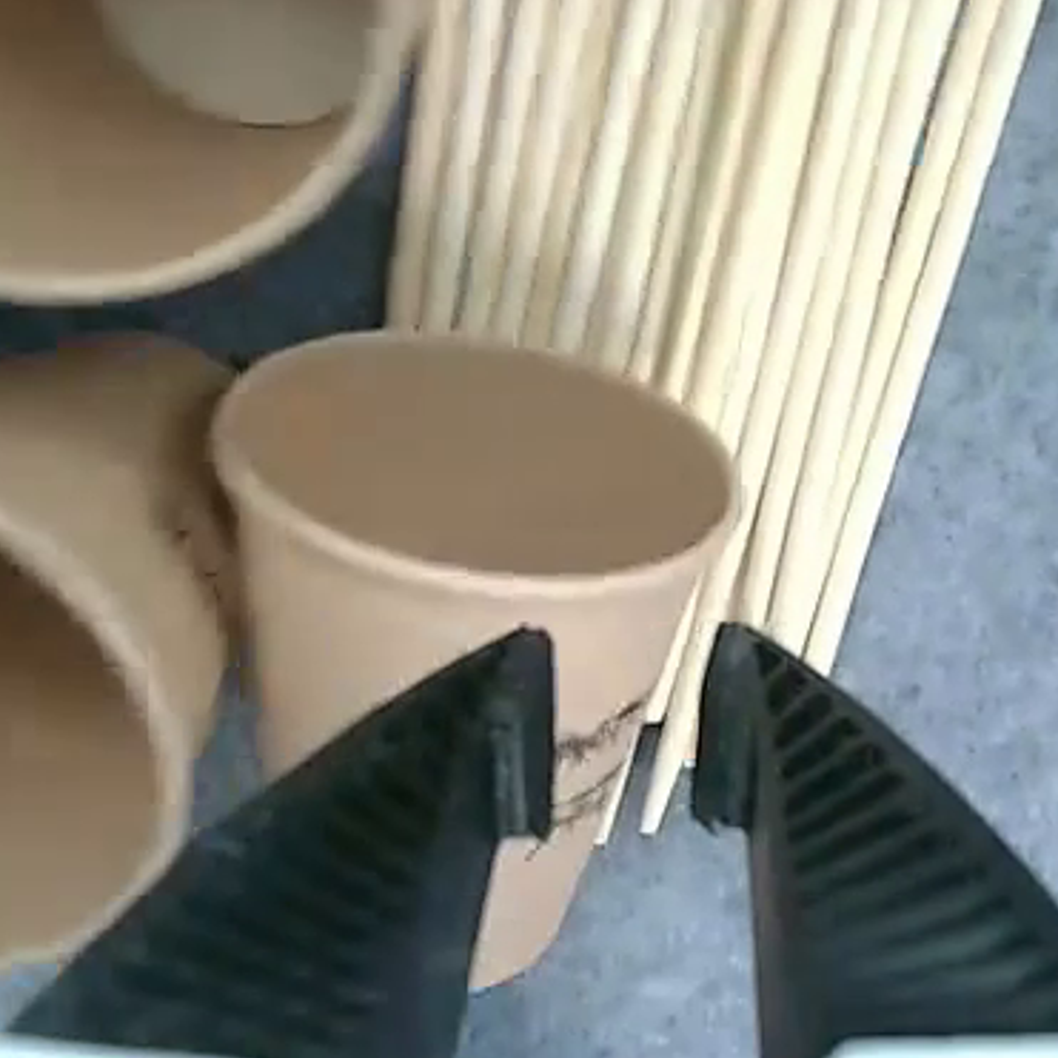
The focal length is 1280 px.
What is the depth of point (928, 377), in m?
0.227
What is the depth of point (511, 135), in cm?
20.6
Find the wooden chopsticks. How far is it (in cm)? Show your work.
Location: (834, 129)
Edge pixels: (396, 239), (946, 302)
Size in pixels = sqrt((946 - 396)^2 + (302 - 239)^2) = 554 px
Actual size ≈ 9.3 cm
Depth = focal length * actual size / size in pixels = 1280 * 9.3 / 554 = 21.5 cm
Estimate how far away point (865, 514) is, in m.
0.232
